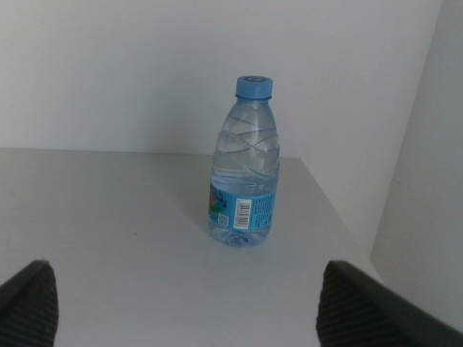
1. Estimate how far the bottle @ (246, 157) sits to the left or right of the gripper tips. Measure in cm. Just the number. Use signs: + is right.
6.5
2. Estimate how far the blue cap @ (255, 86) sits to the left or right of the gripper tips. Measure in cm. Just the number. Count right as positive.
6.8
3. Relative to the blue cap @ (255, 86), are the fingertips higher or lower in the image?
lower
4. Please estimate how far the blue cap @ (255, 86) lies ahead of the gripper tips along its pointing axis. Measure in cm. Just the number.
28.5
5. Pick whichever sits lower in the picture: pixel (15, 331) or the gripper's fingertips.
pixel (15, 331)
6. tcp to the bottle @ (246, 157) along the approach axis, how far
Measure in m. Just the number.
0.284
